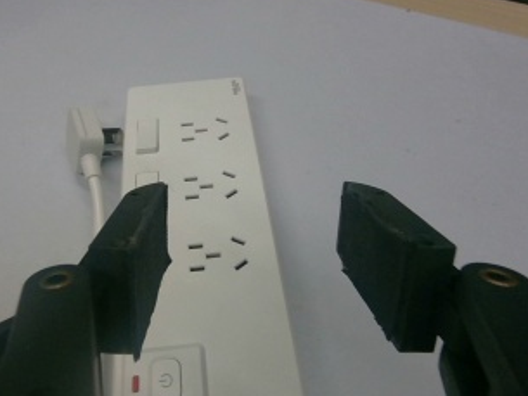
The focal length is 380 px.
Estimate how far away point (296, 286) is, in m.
0.216
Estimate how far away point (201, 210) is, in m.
0.218
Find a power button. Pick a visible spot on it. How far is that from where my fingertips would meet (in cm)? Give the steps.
Where the fingertips would meet: pixel (250, 209), depth ~ 11.2 cm
Power button: pixel (167, 365), depth ~ 17.2 cm
Forward = object depth - fingertip depth = 17.2 - 11.2 = 6.0 cm
Right of the fingertips ~ -3.4 cm
Down from the fingertips ~ 7.5 cm
Straight-line distance = sqrt(forward**2 + right**2 + down**2) = sqrt(6.0**2 + (-3.4)**2 + 7.5**2) = 10.2 cm
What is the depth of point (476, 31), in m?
0.332
